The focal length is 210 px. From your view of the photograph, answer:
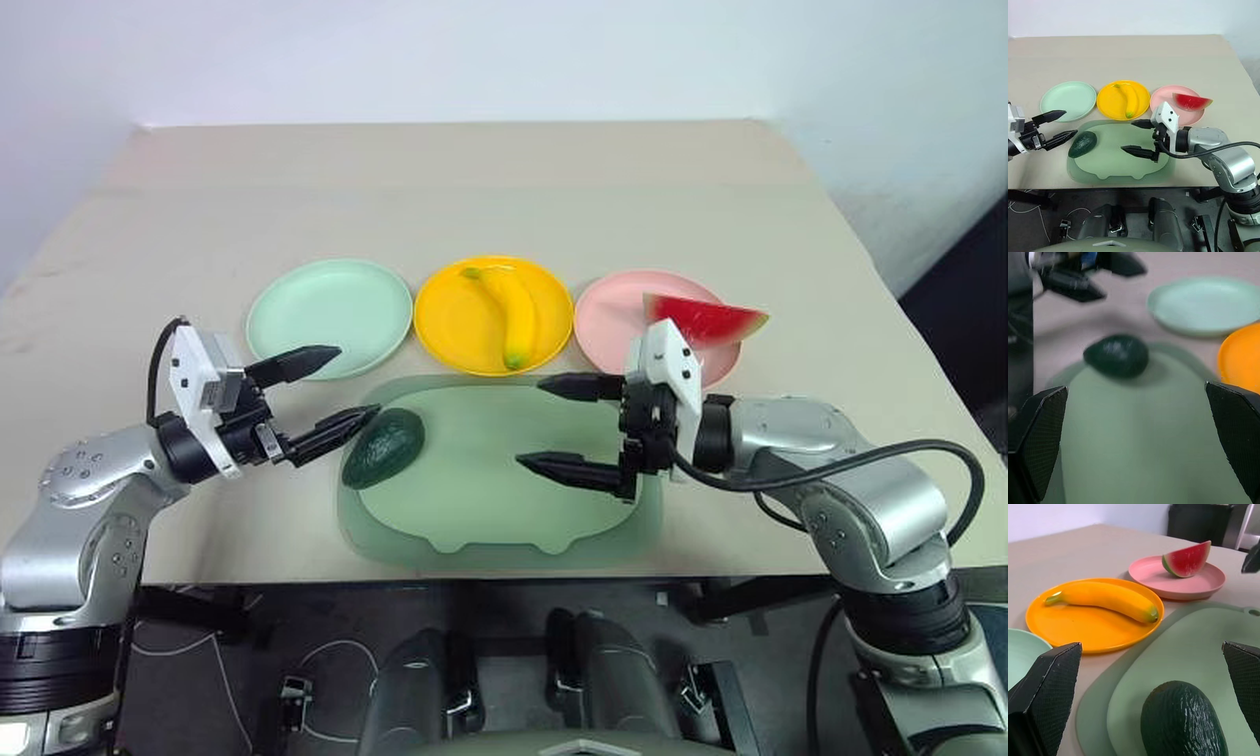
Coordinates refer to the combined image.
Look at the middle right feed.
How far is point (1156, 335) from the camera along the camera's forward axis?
1.020 ft

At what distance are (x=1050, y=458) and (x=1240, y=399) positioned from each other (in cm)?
7.2

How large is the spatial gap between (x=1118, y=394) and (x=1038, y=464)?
0.169m

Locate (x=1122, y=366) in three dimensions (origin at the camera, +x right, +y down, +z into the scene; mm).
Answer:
(-13, -13, 233)

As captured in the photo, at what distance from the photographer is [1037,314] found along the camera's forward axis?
1.278 feet

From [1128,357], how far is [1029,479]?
0.181 meters

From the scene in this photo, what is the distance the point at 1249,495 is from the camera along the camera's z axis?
72 mm

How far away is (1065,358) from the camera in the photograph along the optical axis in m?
0.289

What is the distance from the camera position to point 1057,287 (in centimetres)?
20.3

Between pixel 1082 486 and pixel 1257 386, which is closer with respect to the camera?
pixel 1082 486

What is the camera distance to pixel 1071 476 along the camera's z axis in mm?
172

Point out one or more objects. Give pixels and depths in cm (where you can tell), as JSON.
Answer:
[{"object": "yellow plate", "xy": [1254, 359]}, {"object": "avocado", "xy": [1116, 355], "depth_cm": 23.2}]

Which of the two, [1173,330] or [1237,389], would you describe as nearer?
[1237,389]

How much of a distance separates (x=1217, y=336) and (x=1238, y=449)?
245mm

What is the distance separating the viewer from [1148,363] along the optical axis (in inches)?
10.50

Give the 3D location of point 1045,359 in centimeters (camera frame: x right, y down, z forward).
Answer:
(-12.9, -2.6, 29.1)

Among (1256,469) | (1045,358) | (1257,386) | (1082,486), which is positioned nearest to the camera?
(1256,469)

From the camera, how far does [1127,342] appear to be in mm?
236
